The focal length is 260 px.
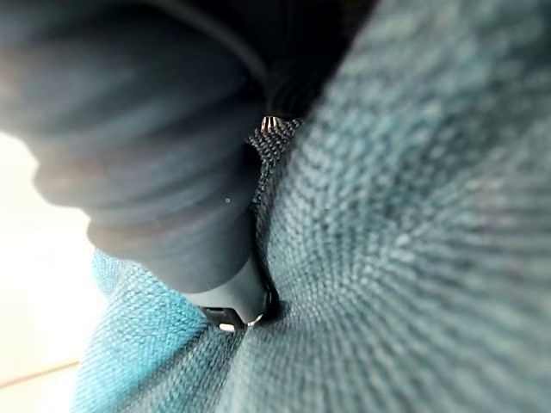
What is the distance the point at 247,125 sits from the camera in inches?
2.37

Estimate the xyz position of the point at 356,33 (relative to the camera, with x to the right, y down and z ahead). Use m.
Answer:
(0.017, -0.036, 0.050)

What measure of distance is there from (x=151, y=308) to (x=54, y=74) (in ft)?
0.246

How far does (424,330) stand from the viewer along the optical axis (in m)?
0.043

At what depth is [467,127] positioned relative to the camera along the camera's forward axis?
4.2 cm

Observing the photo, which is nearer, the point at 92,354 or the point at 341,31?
the point at 341,31

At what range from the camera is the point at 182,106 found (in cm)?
4.8

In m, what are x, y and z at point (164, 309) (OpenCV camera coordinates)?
(-0.037, 0.032, 0.091)

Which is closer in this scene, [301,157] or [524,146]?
[524,146]

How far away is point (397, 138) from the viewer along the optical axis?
4.7 cm

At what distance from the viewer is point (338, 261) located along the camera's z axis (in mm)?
61

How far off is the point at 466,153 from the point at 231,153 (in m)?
0.045

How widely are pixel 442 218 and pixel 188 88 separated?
51mm

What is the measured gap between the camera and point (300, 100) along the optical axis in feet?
0.246

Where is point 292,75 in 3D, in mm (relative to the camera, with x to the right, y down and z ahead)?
(6, -37, 68)

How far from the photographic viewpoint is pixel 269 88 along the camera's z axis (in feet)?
0.217

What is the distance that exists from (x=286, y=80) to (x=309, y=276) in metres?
0.052

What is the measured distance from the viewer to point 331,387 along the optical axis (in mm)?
51

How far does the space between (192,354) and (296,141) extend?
0.077 m

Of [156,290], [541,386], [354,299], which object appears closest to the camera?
[541,386]

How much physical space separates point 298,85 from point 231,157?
0.029 m

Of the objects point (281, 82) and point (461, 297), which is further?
point (281, 82)

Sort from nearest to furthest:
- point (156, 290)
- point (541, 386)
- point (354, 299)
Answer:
point (541, 386) < point (354, 299) < point (156, 290)
